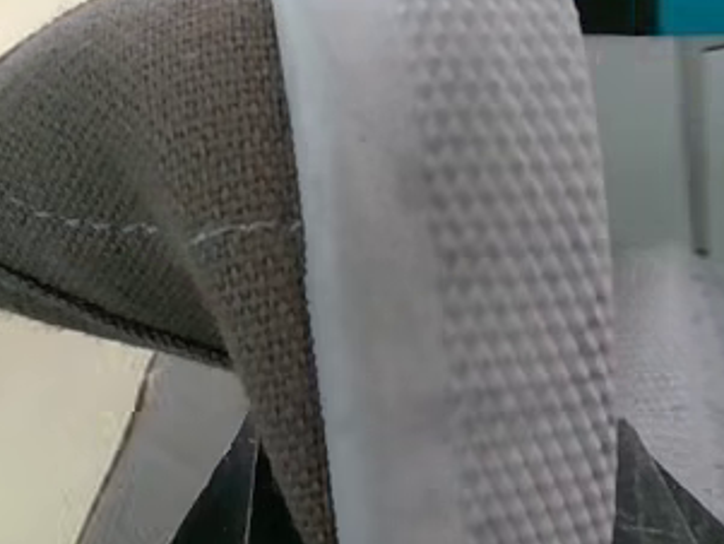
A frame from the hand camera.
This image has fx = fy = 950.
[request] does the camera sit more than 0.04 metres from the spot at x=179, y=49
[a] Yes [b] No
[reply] [a] Yes
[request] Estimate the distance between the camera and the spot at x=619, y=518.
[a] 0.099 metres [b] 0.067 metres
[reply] [b] 0.067 metres
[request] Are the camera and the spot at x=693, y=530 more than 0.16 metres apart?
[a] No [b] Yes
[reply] [a] No
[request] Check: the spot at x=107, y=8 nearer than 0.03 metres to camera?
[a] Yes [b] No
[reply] [b] No
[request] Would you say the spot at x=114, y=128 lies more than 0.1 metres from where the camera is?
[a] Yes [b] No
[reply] [b] No
